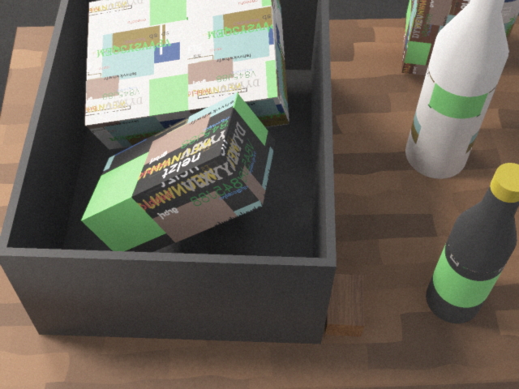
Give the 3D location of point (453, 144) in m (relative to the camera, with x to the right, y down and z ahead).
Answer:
(0.223, -0.057, 0.878)

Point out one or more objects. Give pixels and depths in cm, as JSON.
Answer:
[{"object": "box", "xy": [183, 179], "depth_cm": 69.2}]

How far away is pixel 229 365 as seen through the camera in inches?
31.33

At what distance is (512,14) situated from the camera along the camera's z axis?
996 mm

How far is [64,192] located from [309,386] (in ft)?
1.140

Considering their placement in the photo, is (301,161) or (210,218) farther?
(301,161)

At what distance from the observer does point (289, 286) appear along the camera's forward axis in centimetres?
70.4

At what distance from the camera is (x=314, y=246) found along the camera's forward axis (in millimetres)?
847

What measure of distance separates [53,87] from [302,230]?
0.320 meters

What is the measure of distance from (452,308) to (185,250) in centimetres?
30.0

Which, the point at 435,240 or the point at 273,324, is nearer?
the point at 273,324

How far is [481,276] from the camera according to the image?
29.00 inches

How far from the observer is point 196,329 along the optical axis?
789 mm

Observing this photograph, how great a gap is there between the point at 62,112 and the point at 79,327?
0.778 feet

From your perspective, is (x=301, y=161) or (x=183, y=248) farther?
(x=301, y=161)

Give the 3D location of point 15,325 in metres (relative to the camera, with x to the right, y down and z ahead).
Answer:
(-0.262, 0.140, 0.818)

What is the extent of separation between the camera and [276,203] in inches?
35.71

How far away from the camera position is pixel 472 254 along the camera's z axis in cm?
71.3
